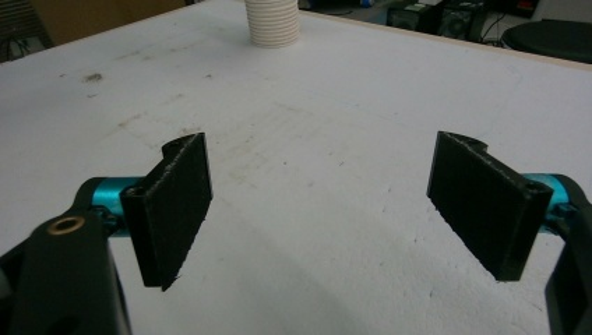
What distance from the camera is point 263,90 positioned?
0.333m

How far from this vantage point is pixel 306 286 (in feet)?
0.544

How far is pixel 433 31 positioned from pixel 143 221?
174.4 cm

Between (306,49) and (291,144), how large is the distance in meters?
0.205

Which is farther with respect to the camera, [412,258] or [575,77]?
[575,77]

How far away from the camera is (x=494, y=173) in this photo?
79 mm

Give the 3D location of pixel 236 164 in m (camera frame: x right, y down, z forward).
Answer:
(-0.047, -0.003, 0.244)

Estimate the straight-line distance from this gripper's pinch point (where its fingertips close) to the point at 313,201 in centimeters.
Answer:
9.9

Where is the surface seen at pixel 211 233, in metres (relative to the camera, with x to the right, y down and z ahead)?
(-0.054, 0.043, 0.196)

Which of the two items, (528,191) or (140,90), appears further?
(140,90)

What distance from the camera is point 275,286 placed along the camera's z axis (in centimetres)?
16.7

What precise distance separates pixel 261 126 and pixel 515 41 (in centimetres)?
98.1

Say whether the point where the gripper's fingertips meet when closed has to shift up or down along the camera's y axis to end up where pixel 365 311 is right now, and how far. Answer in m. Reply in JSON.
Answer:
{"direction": "down", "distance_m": 0.065}

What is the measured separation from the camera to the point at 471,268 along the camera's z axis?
166mm

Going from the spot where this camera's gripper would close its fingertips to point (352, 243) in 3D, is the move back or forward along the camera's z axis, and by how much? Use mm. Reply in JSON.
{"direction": "forward", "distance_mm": 71}

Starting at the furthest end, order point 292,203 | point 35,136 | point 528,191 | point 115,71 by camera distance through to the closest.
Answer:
point 115,71 > point 35,136 > point 292,203 > point 528,191

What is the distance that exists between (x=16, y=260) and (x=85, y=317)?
0.034 m

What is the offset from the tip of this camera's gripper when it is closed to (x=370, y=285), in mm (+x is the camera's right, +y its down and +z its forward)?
(32, 55, 51)

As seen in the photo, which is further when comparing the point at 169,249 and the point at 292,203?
the point at 292,203

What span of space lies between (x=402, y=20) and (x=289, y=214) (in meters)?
1.510

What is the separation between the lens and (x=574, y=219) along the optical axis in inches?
2.78

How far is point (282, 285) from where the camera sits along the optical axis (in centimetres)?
16.7

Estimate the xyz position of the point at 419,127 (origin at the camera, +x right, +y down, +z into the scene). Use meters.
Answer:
(0.108, -0.035, 0.263)

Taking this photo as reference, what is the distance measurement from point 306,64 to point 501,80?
8.40 inches

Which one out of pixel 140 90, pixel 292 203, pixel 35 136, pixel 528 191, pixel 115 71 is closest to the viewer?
pixel 528 191

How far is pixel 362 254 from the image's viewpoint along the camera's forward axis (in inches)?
6.99

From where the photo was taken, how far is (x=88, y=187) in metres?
0.082
